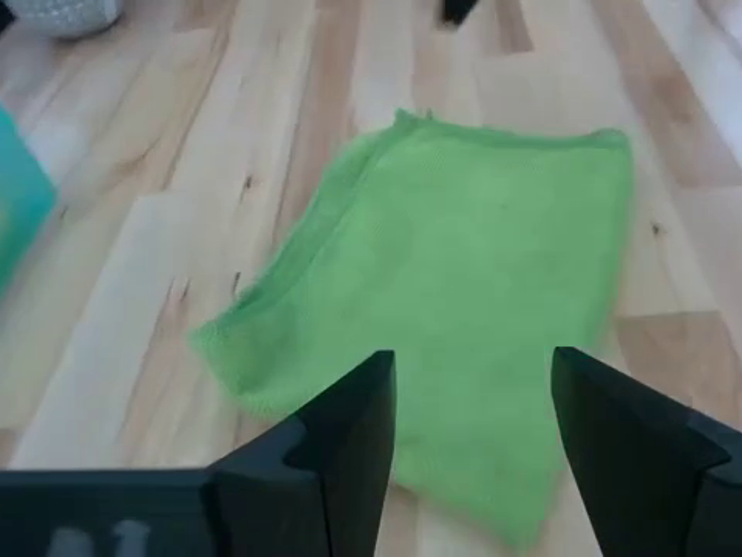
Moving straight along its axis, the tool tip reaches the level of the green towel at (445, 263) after 13.9 cm.
